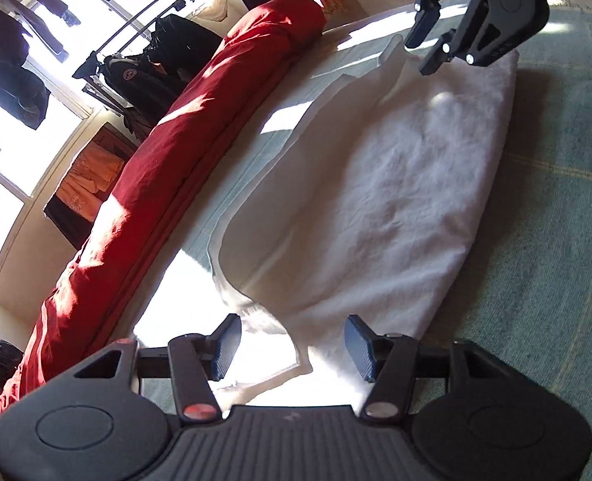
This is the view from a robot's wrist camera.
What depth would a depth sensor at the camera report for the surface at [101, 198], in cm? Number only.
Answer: 139.5
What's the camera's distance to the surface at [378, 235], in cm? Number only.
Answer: 23.9
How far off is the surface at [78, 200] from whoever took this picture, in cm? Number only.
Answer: 134.2
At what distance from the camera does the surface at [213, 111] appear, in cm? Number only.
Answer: 65.7
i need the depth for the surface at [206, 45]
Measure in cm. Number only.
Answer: 172.2
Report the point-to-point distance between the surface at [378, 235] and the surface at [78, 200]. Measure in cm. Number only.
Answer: 166.1
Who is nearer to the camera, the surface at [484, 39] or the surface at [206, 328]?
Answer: surface at [484, 39]
